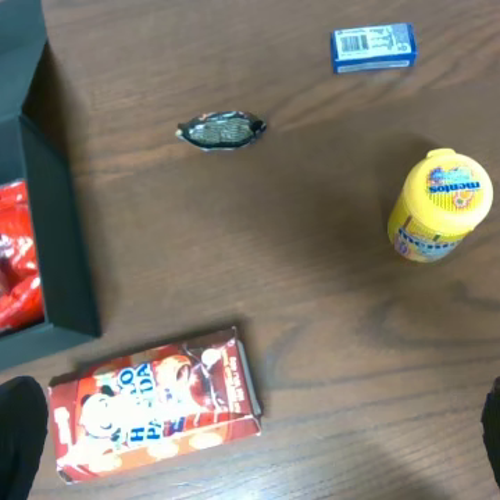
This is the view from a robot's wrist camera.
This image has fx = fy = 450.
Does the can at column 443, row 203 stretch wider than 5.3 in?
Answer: no
